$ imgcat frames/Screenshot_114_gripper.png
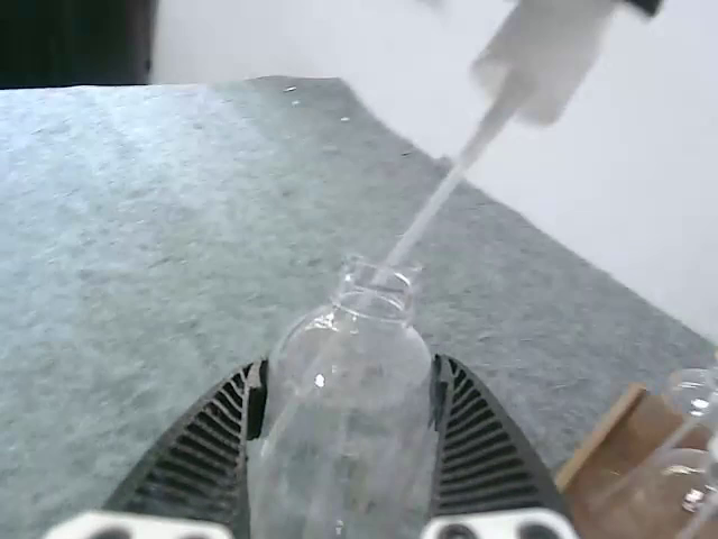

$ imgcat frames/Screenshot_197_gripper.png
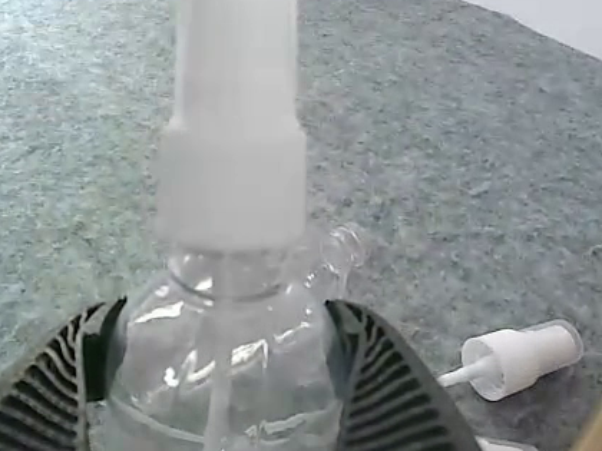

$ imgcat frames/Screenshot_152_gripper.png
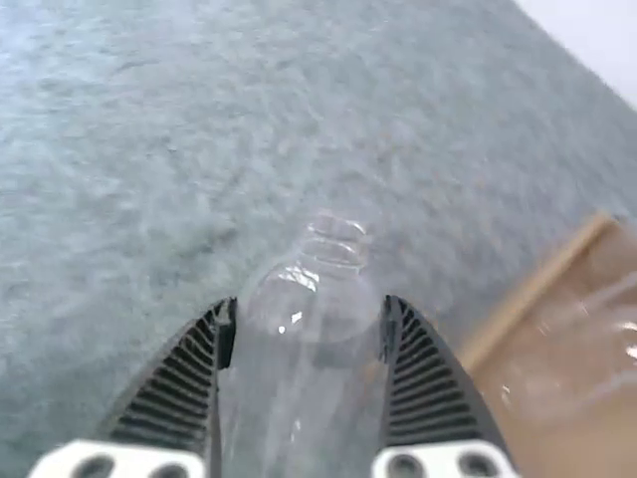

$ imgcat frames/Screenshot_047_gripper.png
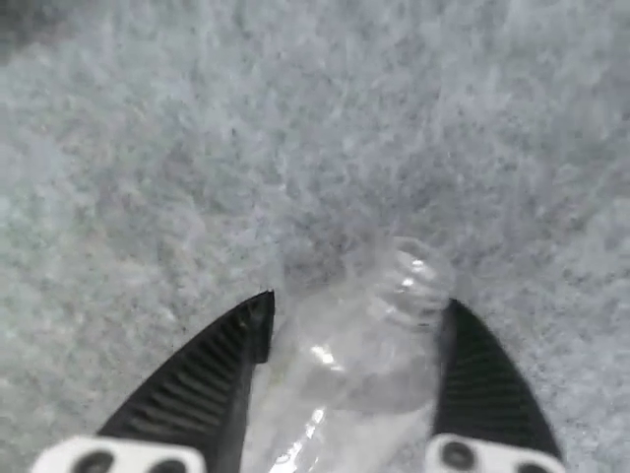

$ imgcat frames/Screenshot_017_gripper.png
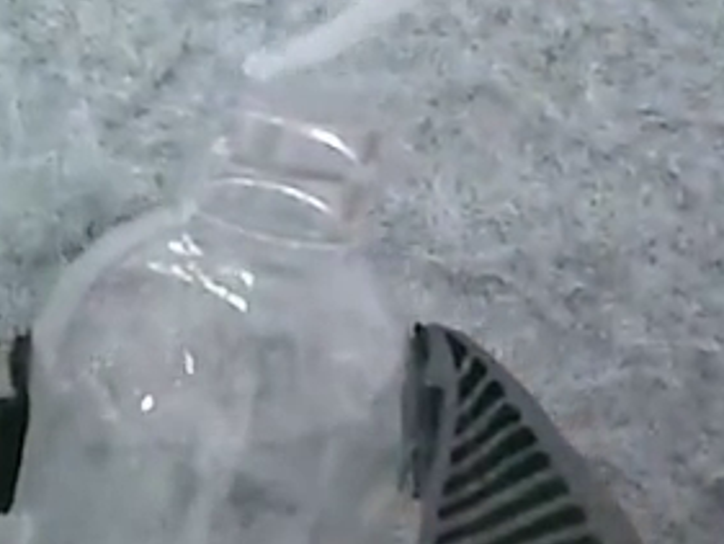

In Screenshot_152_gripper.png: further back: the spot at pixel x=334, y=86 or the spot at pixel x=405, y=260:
the spot at pixel x=334, y=86
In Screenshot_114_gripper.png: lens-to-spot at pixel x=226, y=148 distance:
47 centimetres
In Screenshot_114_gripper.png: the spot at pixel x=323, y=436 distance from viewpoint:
13 centimetres
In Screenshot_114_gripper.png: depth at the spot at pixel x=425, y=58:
63 centimetres
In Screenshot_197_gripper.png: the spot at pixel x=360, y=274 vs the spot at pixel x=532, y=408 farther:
the spot at pixel x=360, y=274
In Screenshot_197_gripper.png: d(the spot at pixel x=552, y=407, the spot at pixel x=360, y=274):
10 centimetres
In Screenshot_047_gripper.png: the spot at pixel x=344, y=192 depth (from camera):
12 centimetres
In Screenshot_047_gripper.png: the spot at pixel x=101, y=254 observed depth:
13 centimetres
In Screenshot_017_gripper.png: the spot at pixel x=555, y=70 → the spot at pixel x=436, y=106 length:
3 centimetres
